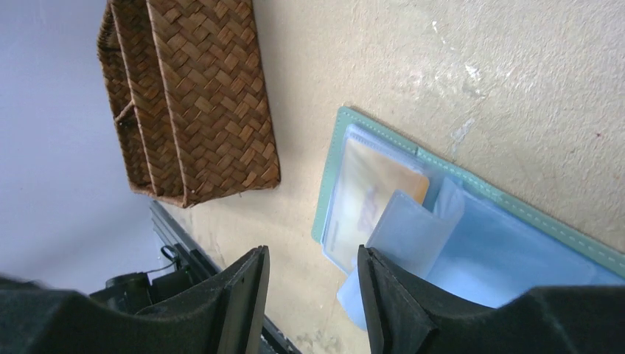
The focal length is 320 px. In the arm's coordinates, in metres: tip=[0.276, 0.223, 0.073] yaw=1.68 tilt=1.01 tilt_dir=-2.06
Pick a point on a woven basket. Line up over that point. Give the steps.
Woven basket: pixel (178, 54)
Where the gripper would land: (399, 227)
Offset right in the image ≈ -0.133 m
Offset up in the image ≈ 0.102 m
Image right, in the arm's axes = (cos(yaw), sin(yaw)) = (cos(1.68), sin(1.68)) = (-0.109, 0.994)
Image up, in the arm's axes = (-sin(yaw), cos(yaw)) = (-0.994, -0.109)
Move = offset right · image right + offset up · image up = -0.133 · (-0.109, 0.994) + 0.102 · (-0.994, -0.109) = (-0.087, -0.143) m
New position = tip + move = (0.276, 0.223) + (-0.087, -0.143) = (0.189, 0.080) m
Distance to move = √((-0.087)² + (-0.143)²) = 0.167 m
Lined up before moving (within 0.02 m)? 0.167 ≥ 0.02, so no
